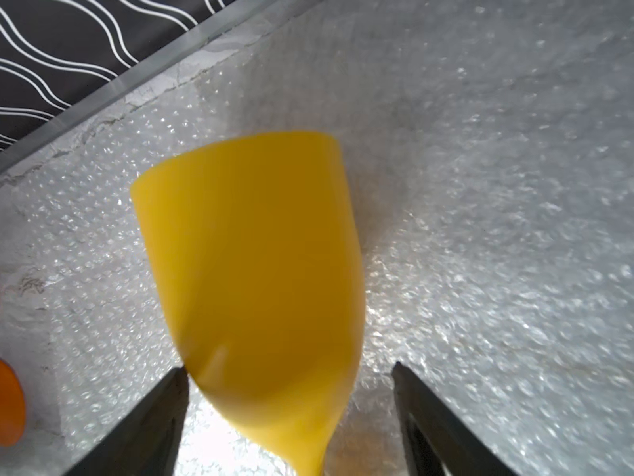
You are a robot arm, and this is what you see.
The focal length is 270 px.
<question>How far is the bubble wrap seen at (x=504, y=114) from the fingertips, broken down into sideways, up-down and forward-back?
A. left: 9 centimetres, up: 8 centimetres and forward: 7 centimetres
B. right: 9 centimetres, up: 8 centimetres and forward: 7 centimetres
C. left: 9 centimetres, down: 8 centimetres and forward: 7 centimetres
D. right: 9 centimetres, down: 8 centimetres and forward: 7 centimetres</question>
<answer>B</answer>
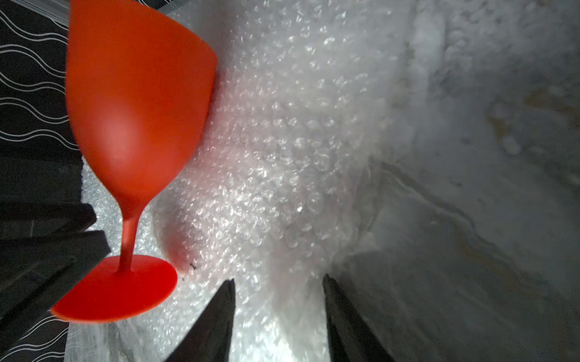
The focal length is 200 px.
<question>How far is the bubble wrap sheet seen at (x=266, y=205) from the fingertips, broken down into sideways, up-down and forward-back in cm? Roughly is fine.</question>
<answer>left: 1 centimetre, up: 2 centimetres and forward: 4 centimetres</answer>
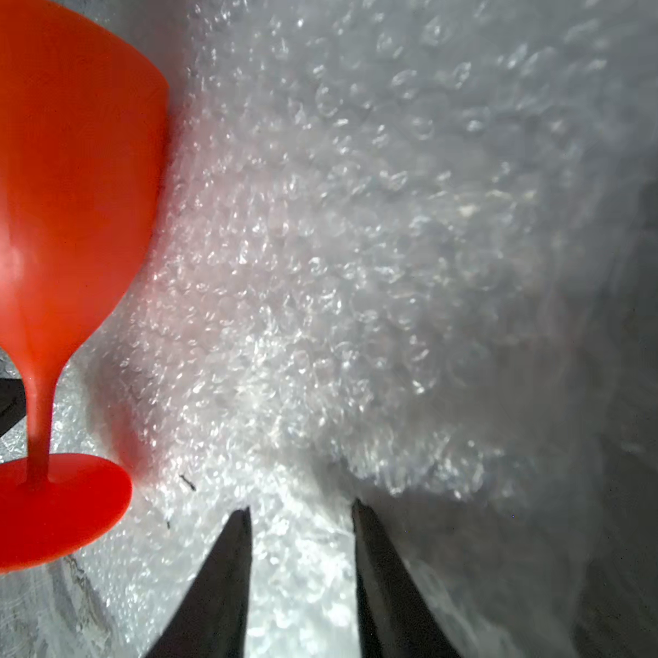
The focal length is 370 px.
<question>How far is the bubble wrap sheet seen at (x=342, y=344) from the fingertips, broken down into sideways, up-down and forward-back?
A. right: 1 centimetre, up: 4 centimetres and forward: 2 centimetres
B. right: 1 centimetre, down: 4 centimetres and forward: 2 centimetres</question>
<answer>A</answer>
